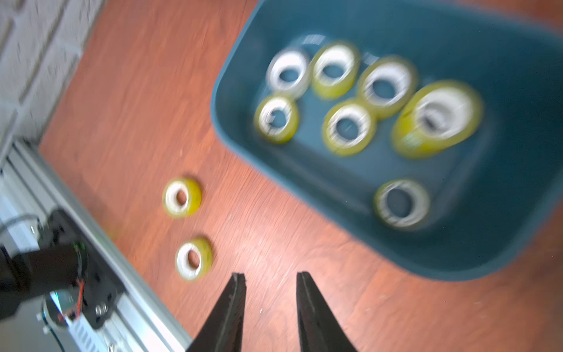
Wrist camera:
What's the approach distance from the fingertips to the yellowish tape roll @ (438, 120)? 0.107 m
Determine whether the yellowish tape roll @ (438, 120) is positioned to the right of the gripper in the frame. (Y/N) Y
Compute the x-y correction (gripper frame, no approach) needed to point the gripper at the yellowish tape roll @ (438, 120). right by 0.138 m, then up by 0.051 m
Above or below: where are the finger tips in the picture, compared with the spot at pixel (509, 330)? above
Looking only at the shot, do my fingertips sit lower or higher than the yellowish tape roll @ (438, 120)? lower
